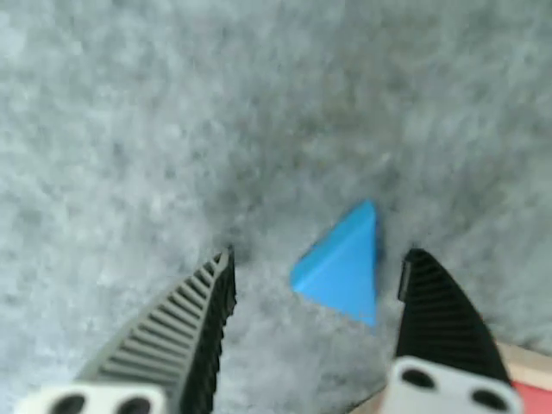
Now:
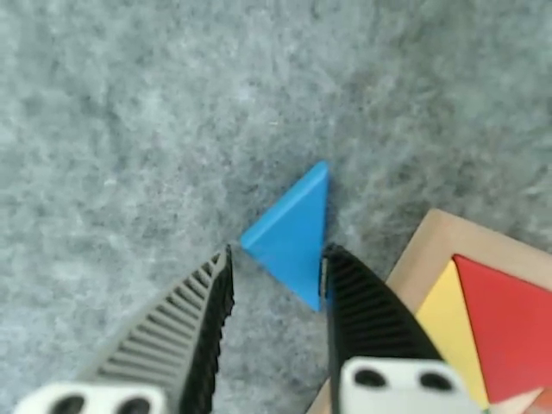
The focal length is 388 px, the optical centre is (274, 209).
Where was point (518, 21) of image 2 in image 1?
out of view
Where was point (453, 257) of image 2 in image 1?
hidden
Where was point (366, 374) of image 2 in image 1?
on the gripper
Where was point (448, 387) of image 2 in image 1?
on the gripper
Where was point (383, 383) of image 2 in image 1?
on the gripper
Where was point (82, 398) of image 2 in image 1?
on the gripper
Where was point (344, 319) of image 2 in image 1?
on the gripper
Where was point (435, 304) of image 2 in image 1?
hidden
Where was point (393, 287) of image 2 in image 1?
hidden
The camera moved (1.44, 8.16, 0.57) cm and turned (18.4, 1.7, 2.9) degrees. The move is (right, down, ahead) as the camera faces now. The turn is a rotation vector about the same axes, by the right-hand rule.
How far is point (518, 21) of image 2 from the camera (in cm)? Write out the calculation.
Same point in image 1: out of view, so can't triangulate
Estimated depth ~ 9.7 cm
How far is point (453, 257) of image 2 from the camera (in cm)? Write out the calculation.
Same point in image 1: hidden, so can't triangulate
Estimated depth ~ 11.7 cm
